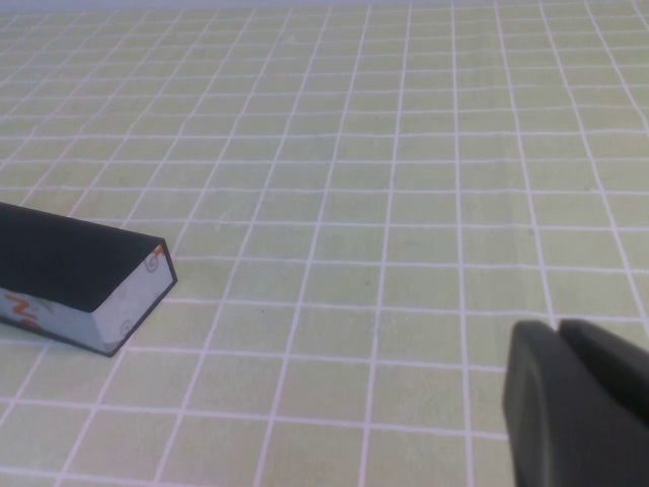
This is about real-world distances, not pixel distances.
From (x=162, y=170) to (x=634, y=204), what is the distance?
1.122 feet

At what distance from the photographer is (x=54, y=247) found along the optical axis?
0.37m

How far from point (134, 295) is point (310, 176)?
0.561ft

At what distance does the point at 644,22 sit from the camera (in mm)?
625

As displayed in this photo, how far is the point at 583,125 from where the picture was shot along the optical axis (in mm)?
487

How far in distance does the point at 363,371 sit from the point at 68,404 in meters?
0.15

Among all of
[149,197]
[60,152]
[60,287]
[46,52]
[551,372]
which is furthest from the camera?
[46,52]

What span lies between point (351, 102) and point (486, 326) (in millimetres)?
278

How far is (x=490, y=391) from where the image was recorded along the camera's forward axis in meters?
0.30

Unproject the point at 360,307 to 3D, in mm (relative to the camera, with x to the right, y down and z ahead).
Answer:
(23, 30, 355)

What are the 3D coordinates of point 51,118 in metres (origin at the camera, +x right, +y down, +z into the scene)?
(-0.249, -0.127, 0.571)

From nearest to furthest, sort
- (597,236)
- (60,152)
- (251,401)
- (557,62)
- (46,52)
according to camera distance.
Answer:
(251,401)
(597,236)
(60,152)
(557,62)
(46,52)

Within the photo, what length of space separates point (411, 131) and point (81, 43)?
0.42 m

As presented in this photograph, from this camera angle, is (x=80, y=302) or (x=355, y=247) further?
(x=355, y=247)

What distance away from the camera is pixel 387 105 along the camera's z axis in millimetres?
536

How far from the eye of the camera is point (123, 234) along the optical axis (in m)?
0.37

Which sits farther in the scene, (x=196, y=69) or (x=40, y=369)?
(x=196, y=69)

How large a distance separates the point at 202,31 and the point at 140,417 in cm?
51.3

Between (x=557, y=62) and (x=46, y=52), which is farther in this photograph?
(x=46, y=52)

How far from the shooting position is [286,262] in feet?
1.29

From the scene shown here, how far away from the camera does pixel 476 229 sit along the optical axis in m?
0.40

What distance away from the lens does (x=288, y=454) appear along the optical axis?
289mm

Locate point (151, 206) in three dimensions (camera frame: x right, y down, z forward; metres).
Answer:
(-0.125, -0.037, 0.453)
